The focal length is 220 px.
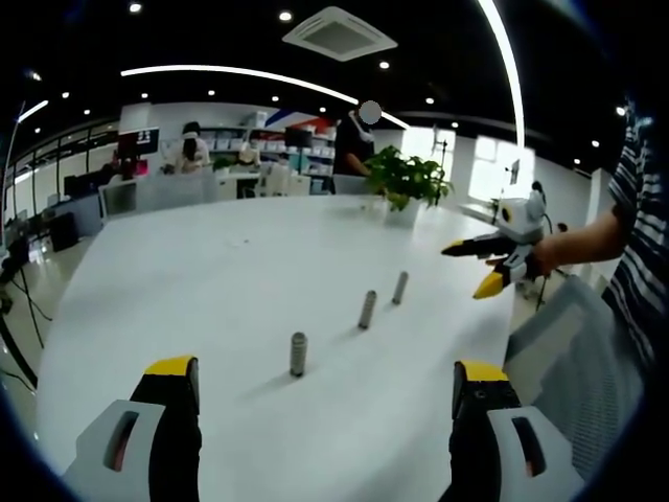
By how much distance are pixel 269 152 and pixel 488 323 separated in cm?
493.2

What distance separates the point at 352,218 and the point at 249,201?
0.553m

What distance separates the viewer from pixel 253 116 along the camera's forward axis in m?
4.108

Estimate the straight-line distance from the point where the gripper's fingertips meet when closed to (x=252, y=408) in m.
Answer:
0.125

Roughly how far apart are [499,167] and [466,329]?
506.5 centimetres

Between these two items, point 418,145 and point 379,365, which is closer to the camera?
point 379,365

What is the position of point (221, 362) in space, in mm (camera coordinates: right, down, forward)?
(-125, 116, 209)

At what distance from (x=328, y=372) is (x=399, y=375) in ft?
0.271

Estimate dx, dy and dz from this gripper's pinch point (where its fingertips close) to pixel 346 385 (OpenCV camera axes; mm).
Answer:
(13, 75, 93)

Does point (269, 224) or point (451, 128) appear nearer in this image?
point (269, 224)

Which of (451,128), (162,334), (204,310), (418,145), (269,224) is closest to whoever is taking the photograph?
(162,334)

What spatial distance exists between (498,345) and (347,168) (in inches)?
60.42

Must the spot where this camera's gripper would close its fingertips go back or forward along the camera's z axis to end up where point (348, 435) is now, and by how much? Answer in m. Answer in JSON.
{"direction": "forward", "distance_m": 0.037}

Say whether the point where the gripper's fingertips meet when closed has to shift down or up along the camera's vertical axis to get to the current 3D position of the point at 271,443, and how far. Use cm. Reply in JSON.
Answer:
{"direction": "down", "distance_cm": 9.9}

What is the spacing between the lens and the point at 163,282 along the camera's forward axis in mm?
322

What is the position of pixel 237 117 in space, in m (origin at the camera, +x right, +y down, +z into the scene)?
(-2.135, -3.237, 3.978)

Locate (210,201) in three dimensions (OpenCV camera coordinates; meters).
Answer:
(-0.635, -0.306, 1.015)

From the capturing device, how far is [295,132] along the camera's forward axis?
3.527m

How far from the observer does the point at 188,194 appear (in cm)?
93.7

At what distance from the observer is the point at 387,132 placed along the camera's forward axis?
5230 millimetres

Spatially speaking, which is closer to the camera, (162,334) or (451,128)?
(162,334)

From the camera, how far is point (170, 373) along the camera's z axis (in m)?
0.068

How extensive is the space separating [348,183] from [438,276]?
3.987ft

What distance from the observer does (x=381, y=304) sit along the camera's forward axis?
35.7 cm

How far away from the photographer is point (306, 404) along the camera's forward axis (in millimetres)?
182

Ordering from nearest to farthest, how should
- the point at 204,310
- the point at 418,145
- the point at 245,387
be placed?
1. the point at 245,387
2. the point at 204,310
3. the point at 418,145

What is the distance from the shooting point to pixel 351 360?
0.243 meters
